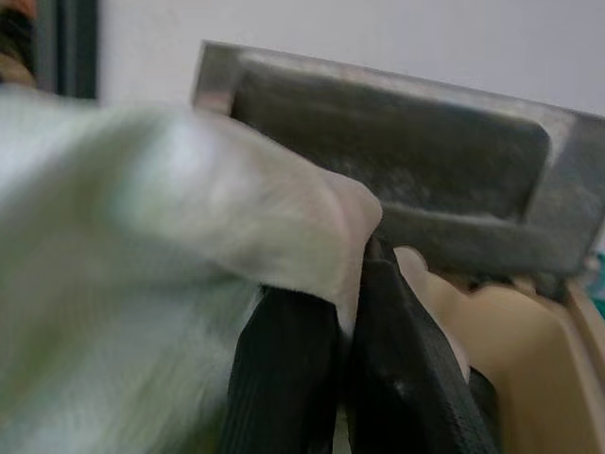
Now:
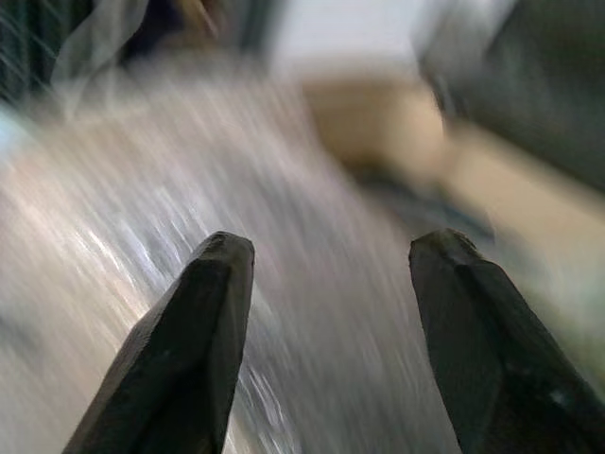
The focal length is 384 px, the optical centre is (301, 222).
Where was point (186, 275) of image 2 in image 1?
on the gripper
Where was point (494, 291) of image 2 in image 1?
on the gripper
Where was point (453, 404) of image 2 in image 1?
on the gripper
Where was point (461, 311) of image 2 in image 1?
on the gripper
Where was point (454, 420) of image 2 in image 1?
on the gripper
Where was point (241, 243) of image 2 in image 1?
on the gripper
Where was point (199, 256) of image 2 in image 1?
on the gripper
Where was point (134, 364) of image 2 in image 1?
on the gripper
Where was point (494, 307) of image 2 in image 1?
on the gripper
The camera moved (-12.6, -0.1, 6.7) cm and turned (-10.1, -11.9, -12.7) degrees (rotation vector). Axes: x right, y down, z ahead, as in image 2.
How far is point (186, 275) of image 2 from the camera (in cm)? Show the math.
Same point in image 1: it moves with the camera, so can't triangulate
Depth by eye ≈ 7.3 cm
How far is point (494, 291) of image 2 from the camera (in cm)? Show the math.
Same point in image 1: it moves with the camera, so can't triangulate
Depth by eye ≈ 7.0 cm
